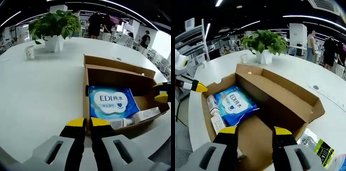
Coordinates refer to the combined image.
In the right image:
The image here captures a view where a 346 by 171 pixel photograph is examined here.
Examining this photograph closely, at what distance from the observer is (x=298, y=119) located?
0.394 feet

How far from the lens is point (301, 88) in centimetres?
25.5

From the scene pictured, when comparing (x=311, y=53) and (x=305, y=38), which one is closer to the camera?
(x=311, y=53)

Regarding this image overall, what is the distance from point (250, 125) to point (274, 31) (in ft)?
22.540

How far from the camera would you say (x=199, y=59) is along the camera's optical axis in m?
1.484

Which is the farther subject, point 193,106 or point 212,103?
point 193,106

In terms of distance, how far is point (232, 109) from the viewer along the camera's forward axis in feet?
0.690

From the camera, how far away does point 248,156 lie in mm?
118

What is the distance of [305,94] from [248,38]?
0.565 m

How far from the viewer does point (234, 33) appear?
199.81 inches

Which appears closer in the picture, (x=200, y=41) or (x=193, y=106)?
(x=193, y=106)

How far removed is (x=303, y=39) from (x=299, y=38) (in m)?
0.312

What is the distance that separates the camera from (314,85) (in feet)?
1.157

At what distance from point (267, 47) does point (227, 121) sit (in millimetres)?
543

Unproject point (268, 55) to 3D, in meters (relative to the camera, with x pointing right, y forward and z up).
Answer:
(0.073, 0.600, 0.255)

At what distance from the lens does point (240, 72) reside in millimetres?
312

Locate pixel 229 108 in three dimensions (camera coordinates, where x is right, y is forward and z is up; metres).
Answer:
(-0.097, 0.214, -0.071)
